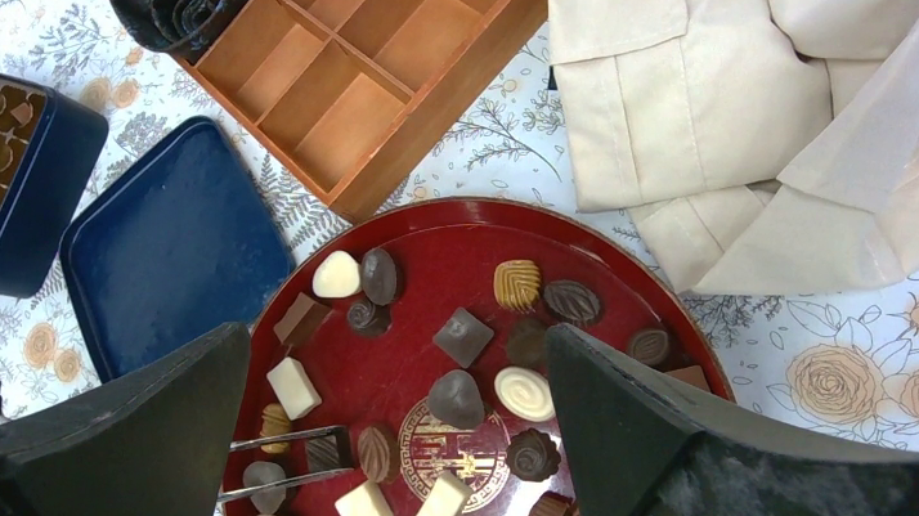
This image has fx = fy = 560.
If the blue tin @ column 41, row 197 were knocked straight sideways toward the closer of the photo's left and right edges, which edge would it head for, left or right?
left

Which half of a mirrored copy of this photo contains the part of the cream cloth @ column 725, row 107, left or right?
left

